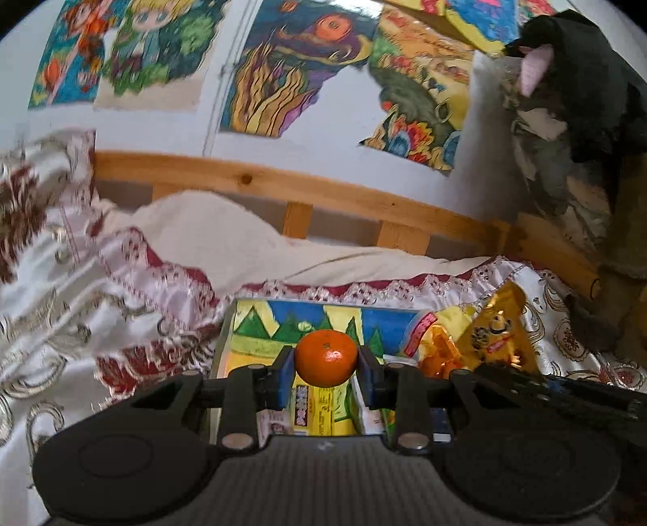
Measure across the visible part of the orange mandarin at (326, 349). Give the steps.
True size ≈ 3.0 cm
Edges: (326, 329), (326, 388)
Apparent size = 388 − 329 = 59 px
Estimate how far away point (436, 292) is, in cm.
48.6
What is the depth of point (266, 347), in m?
0.35
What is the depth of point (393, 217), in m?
0.58
